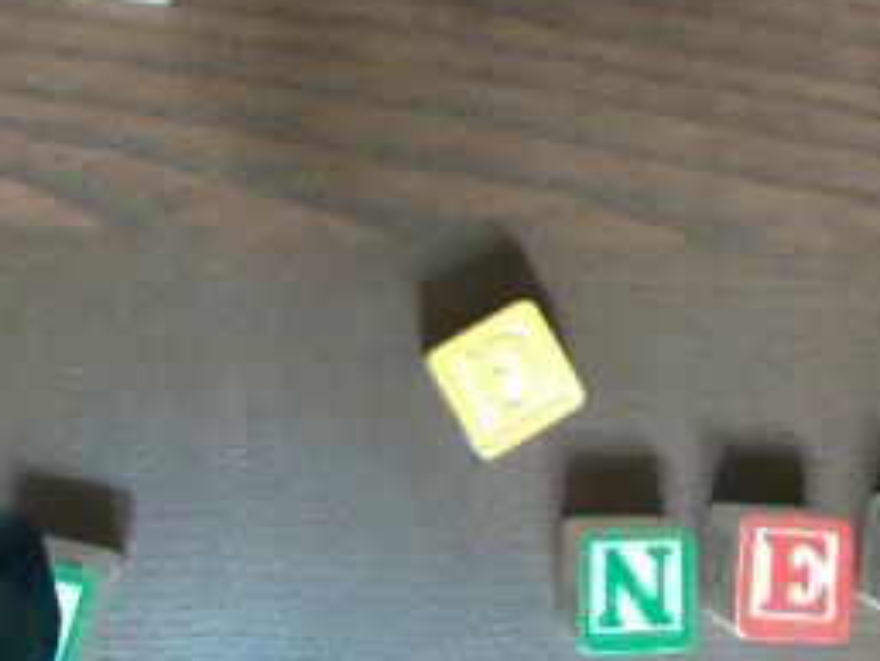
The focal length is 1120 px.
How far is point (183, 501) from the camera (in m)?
0.287
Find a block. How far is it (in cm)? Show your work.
Pixel: (501, 371)
Edges: (477, 328), (537, 432)
Apparent size = sqrt((537 - 477)^2 + (432 - 328)^2) = 120 px
Real size ≈ 3.0 cm
Depth = focal length * real size / apparent size = 1120 * 3.0 / 120 = 28.0 cm
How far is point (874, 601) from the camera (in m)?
0.306
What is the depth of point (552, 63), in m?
0.325
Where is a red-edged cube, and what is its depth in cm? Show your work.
Pixel: (775, 590)
Edges: (778, 508), (778, 638)
Apparent size = 638 - 508 = 130 px
Real size ≈ 3.2 cm
Depth = focal length * real size / apparent size = 1120 * 3.2 / 130 = 27.6 cm
